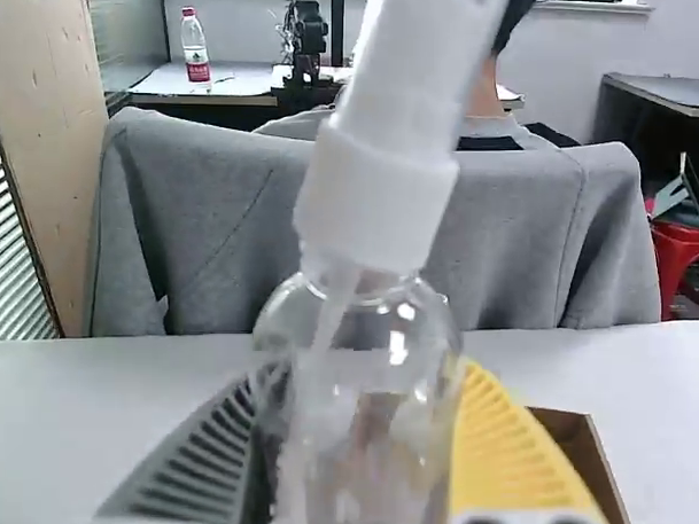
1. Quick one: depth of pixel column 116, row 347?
About 46 centimeters.
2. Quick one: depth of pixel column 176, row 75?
About 157 centimeters.
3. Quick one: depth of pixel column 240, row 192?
About 44 centimeters.
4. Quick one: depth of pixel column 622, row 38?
About 204 centimeters.
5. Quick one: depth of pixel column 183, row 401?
About 41 centimeters.
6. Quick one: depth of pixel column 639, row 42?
About 205 centimeters.
